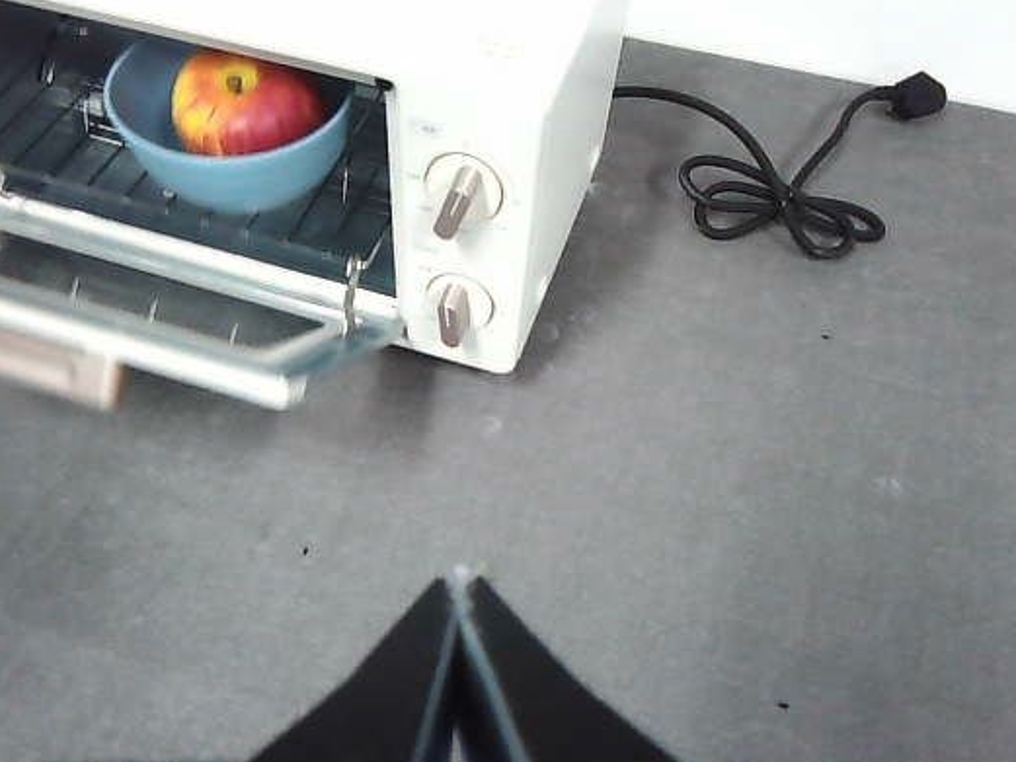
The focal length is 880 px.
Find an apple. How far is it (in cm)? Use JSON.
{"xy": [236, 102], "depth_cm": 42.4}
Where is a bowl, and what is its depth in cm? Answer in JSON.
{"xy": [244, 184], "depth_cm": 44.0}
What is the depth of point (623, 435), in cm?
51.1
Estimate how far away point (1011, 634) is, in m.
0.449
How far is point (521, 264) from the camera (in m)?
0.426
